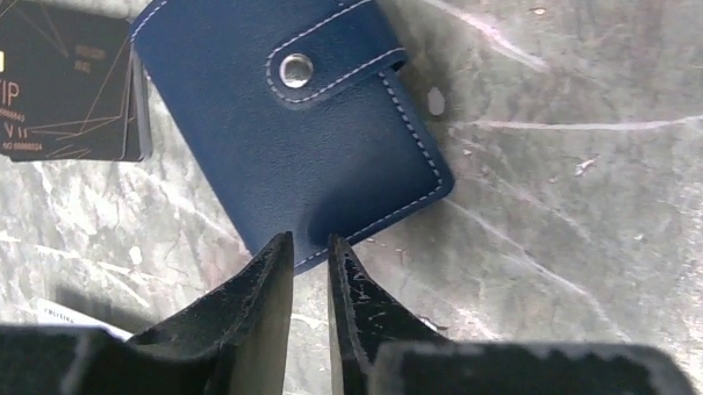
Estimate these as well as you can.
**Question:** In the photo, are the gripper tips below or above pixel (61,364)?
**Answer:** Above.

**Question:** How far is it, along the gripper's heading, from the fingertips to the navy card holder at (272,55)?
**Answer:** 0.046 meters.

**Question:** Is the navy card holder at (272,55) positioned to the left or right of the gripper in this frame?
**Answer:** Left.

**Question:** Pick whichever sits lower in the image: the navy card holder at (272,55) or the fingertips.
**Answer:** The fingertips.

